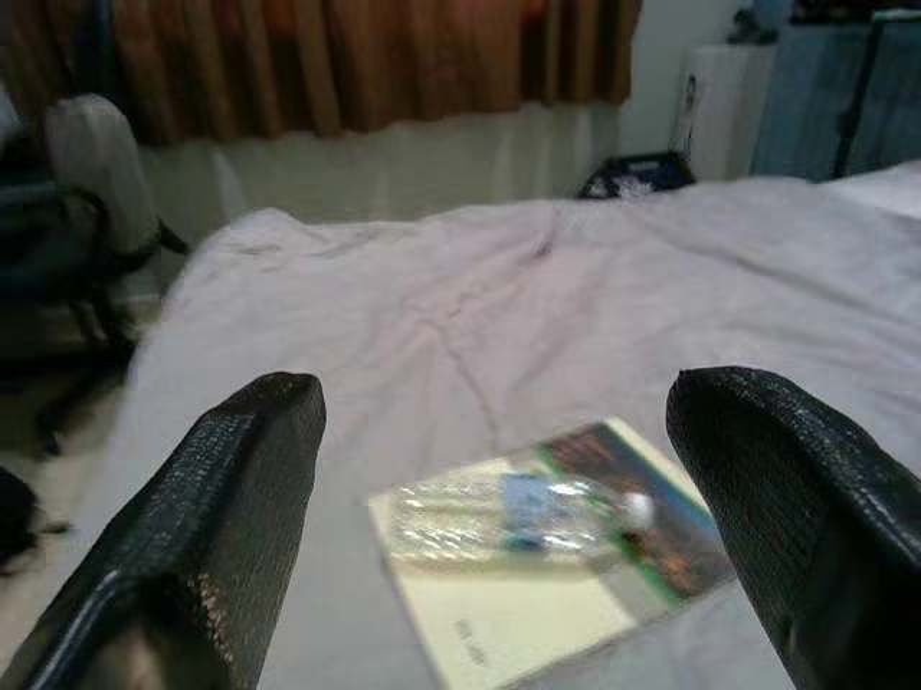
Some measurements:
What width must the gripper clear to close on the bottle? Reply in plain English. About 6.7 cm, judging by the image.
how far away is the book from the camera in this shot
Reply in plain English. The book sits about 45.6 cm away.
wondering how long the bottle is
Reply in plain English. About 21.8 cm.
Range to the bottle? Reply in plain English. 48.7 cm or so.
